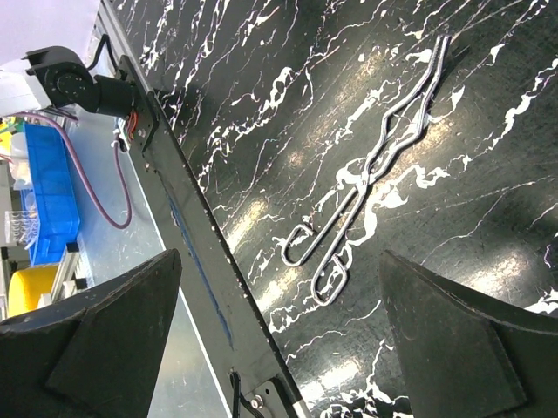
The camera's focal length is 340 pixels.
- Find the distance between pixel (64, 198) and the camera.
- 83.8 centimetres
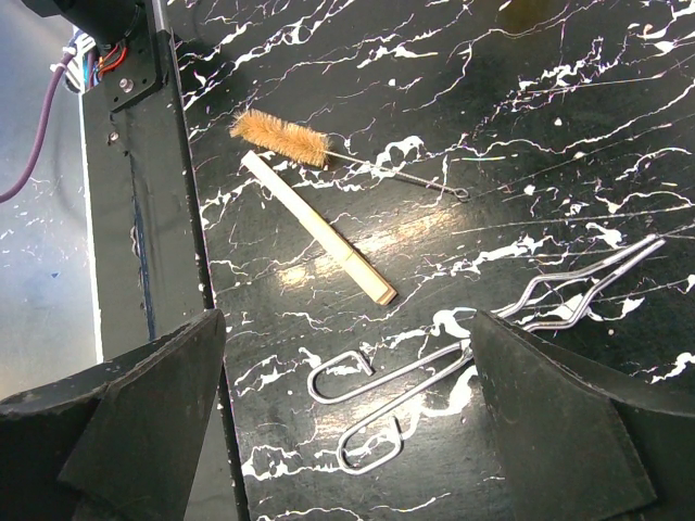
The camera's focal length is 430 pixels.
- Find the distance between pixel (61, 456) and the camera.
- 6.6 centimetres
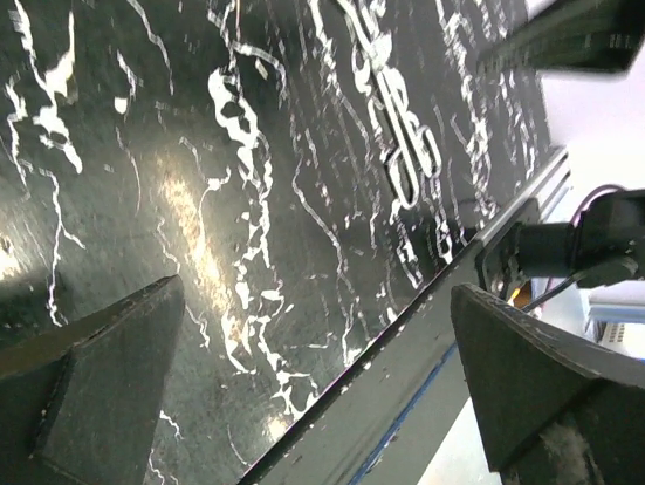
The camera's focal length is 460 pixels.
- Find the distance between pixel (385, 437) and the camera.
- 33.5 centimetres
